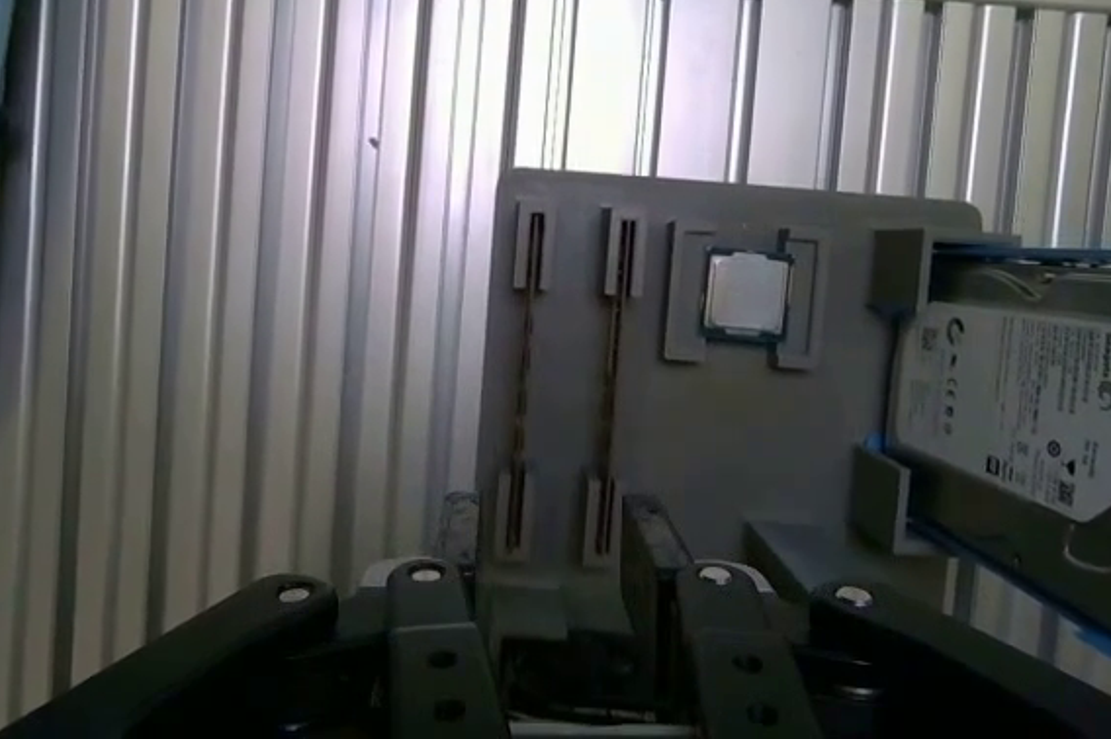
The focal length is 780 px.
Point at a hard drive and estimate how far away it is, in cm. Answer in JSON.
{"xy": [1018, 407], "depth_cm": 24.7}
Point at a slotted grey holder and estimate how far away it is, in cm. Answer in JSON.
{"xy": [712, 464], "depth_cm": 32.7}
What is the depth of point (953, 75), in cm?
32.8
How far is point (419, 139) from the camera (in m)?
0.33
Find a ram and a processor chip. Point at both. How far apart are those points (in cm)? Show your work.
Ram: pixel (613, 388), depth ≈ 32.2 cm
Processor chip: pixel (744, 296), depth ≈ 31.3 cm
Offset in the image plane ≈ 6.5 cm
Depth offset = 32.2 − 31.3 = 0.9 cm
Total distance = √(offset in the image plane² + depth offset²) = √(6.5² + 0.9²) = 6.6 cm
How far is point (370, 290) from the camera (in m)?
0.33
